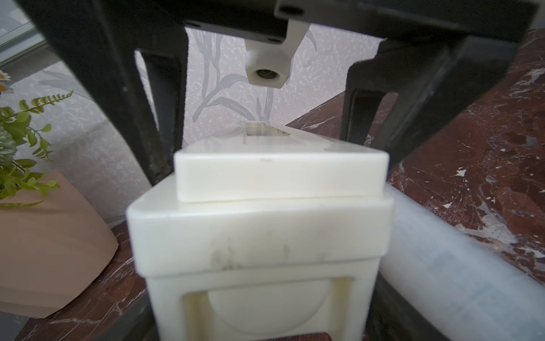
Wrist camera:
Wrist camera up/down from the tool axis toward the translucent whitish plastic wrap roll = down
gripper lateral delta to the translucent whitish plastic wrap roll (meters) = right 0.106
